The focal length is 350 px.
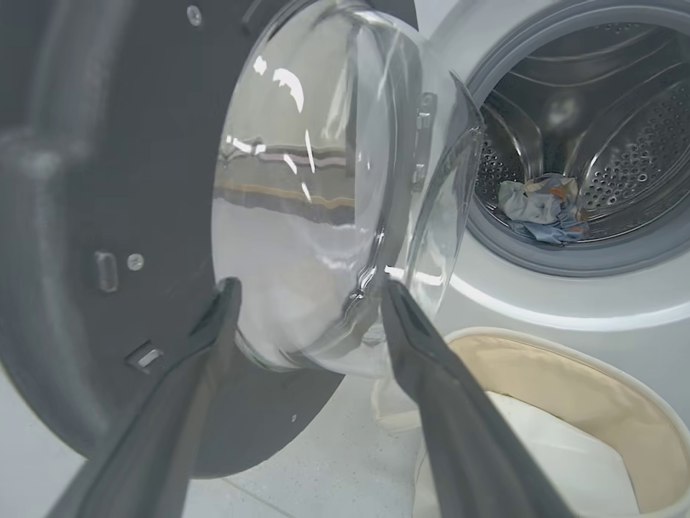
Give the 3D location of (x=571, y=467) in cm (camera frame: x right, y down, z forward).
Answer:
(30.1, 27.7, 47.6)

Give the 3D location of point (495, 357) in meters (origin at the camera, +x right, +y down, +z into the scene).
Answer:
(0.235, 0.153, 0.560)

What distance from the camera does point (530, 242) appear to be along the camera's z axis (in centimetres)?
53.7

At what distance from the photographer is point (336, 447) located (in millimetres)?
590

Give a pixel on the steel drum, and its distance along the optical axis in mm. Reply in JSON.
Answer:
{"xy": [648, 144], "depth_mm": 646}

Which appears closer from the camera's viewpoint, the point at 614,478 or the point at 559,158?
the point at 614,478

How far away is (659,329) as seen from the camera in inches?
18.00

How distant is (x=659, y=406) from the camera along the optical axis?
44.0 cm

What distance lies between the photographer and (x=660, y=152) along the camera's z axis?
64.0 cm

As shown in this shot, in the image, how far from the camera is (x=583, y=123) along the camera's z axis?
67.4 cm

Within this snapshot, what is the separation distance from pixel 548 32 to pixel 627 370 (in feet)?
1.487

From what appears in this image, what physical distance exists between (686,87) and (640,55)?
0.094 m

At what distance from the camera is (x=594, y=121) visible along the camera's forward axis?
0.666 m

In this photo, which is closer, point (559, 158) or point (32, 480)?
point (32, 480)

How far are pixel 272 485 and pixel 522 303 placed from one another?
0.466 m

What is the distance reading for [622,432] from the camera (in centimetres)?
48.7

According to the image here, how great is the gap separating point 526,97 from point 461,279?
0.405 metres
